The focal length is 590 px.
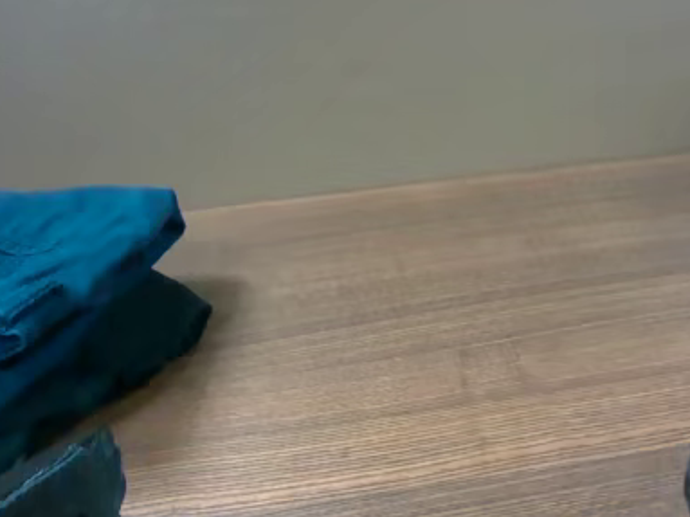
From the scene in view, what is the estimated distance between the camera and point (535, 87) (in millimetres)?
572

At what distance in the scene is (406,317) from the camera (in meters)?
0.415

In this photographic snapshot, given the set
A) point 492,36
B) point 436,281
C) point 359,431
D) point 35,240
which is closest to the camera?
point 359,431

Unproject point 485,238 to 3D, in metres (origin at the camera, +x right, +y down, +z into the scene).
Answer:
(0.123, -0.017, 0.499)

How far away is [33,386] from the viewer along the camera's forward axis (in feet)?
1.037

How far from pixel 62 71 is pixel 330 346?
14.75 inches

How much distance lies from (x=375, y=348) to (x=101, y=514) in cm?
30.3

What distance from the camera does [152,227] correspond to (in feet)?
1.257

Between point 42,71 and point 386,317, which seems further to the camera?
point 42,71

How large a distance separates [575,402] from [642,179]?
33.3 cm

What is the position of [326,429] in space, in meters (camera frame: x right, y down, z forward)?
(-0.009, 0.097, 0.334)

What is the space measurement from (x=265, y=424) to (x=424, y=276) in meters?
0.177

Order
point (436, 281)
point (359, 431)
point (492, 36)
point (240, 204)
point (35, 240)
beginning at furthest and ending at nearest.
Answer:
point (240, 204) > point (492, 36) > point (436, 281) > point (35, 240) > point (359, 431)

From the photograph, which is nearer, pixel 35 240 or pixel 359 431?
pixel 359 431

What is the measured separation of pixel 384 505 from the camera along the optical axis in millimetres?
286

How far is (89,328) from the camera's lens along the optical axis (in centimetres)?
34.3

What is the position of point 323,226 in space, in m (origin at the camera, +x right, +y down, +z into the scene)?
(-0.019, -0.031, 0.558)

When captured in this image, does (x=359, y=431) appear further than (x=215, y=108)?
No

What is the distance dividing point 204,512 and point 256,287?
20.5 centimetres

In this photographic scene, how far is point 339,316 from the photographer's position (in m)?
0.429

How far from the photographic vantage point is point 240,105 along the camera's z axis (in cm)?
57.8

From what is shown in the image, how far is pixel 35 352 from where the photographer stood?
0.311 meters

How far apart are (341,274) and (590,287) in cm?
19.4
